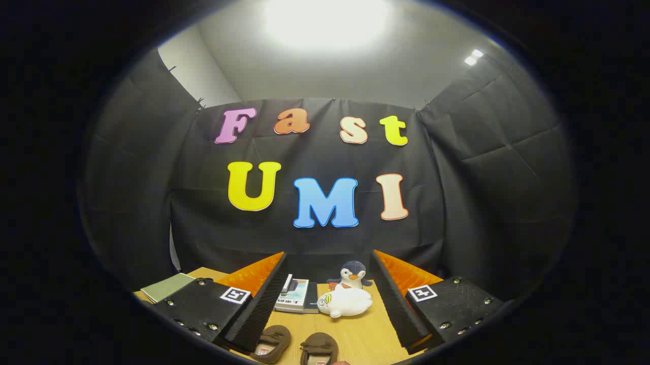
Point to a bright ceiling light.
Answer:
[325, 20]

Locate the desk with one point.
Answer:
[363,339]

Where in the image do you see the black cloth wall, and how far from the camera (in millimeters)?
(314, 238), 872 millimeters

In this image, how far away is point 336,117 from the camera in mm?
1063

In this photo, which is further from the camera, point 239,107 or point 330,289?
point 239,107

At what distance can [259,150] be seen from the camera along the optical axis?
962 mm

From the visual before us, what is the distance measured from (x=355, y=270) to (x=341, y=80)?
102.77 inches

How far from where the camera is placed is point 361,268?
57.3 cm

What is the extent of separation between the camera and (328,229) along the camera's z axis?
88.6 centimetres

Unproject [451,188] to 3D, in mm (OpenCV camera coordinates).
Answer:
(725, -8, 804)

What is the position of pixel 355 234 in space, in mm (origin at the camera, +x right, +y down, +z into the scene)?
(142, 289, 883)

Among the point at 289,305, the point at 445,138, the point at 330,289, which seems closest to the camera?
the point at 289,305

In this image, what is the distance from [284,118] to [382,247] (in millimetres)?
1127

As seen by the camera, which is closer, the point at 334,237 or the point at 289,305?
the point at 289,305

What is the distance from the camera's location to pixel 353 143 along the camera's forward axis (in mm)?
1019

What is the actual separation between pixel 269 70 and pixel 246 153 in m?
2.028

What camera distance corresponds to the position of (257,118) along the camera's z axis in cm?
101.5

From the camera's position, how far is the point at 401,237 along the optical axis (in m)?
0.864

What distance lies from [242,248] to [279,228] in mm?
272

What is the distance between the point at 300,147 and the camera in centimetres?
98.8
